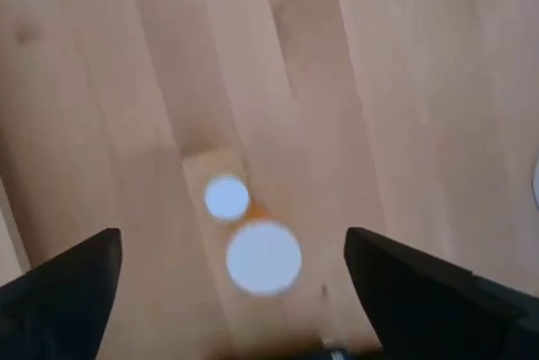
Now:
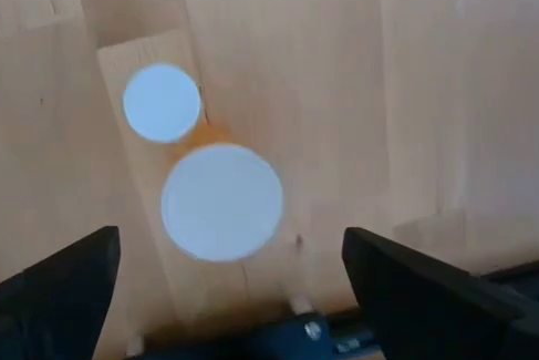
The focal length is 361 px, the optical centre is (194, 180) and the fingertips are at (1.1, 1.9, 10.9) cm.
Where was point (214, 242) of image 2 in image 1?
[256, 281]
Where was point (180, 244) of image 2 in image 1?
[238, 283]
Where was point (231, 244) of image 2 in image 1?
[267, 283]
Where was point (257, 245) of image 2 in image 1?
[284, 283]
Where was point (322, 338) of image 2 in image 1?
out of view
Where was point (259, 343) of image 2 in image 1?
out of view
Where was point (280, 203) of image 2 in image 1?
[299, 257]
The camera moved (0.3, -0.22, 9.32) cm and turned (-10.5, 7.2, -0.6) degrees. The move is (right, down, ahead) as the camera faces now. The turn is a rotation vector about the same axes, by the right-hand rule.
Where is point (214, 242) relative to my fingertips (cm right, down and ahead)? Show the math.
Match in image 1: (256, 281)
Lens distortion: small
Without the rotation = (256, 281) rotated by (10.5, -7.2, 0.6) degrees = (208, 212)
Disparity in y = 212 - 242 = -30 px
Pixels from centre = 212 - 180 = 32 px
Depth = (focal length × move down - pixels from centre × move ahead) / disparity = (361 × (-0.22) - 32 × 9.32) / (-30) = (-79.42 - 298.24) / (-30) = -377.66 / (-30) = 12.6 cm
Right of the camera = (x - centre x) × depth / focal length = (214 - 194) × 12.6 / 361 = 0.7 cm
Down from the camera = (y - centre y) × depth / focal length = (242 - 180) × 12.6 / 361 = 2.2 cm
Offset = (right, down, depth) - fingertips = (0.7, 2.2, 12.6) - (1.1, 1.9, 10.9) = (-0.4, 0.3, 1.7) cm
Between the fingers? maybe
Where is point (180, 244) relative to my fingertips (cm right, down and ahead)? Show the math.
Match in image 1: (238, 283)
Lens distortion: small
Without the rotation = (238, 283) rotated by (10.5, -7.2, 0.6) degrees = (191, 214)
Disparity in y = 214 - 244 = -30 px
Pixels from centre = 214 - 180 = 34 px
Depth = (focal length × move down - pixels from centre × move ahead) / disparity = (361 × (-0.22) - 34 × 9.32) / (-30) = (-79.42 - 316.88) / (-30) = -396.3 / (-30) = 13.2 cm
Right of the camera = (x - centre x) × depth / focal length = (180 - 194) × 13.2 / 361 = -0.5 cm
Down from the camera = (y - centre y) × depth / focal length = (244 - 180) × 13.2 / 361 = 2.3 cm
Offset = (right, down, depth) - fingertips = (-0.5, 2.3, 13.2) - (1.1, 1.9, 10.9) = (-1.6, 0.4, 2.3) cm
Between the fingers? no
